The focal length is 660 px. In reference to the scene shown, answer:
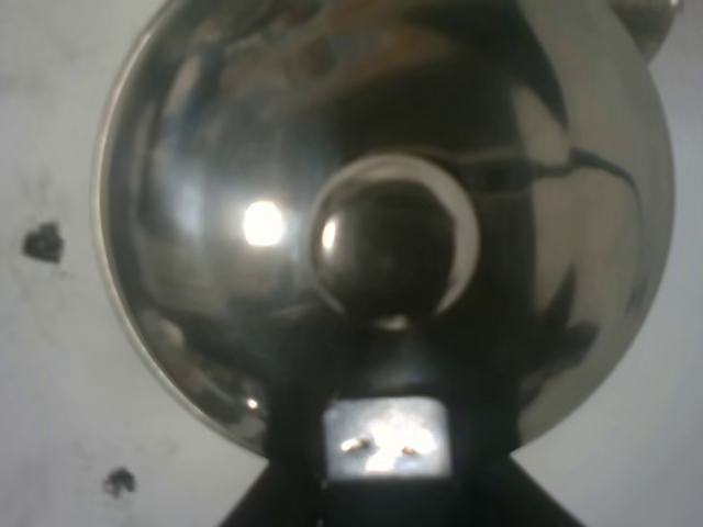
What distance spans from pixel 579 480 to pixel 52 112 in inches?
11.15

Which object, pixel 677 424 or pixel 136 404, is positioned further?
pixel 677 424

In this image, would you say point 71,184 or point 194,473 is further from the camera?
point 194,473

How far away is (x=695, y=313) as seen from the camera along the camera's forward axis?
32.0 cm

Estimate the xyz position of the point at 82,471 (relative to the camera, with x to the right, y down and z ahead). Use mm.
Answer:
(-82, 63, 205)

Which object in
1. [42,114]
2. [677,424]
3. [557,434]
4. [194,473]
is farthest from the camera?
[677,424]

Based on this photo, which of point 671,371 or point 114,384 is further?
point 671,371

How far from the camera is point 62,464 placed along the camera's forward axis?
20.2 centimetres

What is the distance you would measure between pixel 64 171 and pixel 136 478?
0.332ft

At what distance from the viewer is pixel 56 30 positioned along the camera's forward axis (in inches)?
6.35

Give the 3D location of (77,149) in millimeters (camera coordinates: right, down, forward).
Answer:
(-70, -30, 173)

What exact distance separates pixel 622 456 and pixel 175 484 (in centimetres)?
22.7

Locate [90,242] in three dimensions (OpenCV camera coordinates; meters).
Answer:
(-0.071, -0.007, 0.182)

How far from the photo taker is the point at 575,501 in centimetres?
33.0

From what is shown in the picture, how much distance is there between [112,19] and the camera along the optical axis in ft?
0.544

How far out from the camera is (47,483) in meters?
0.202

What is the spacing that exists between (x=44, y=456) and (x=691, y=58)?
0.269 meters

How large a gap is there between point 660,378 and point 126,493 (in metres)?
0.250

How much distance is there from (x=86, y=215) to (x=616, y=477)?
28.8 centimetres

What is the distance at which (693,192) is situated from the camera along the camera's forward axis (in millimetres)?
288

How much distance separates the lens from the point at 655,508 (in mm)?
368

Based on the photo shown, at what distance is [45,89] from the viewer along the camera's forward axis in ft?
0.540

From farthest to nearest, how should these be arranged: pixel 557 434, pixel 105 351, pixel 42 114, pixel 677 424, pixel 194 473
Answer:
pixel 677 424 → pixel 557 434 → pixel 194 473 → pixel 105 351 → pixel 42 114
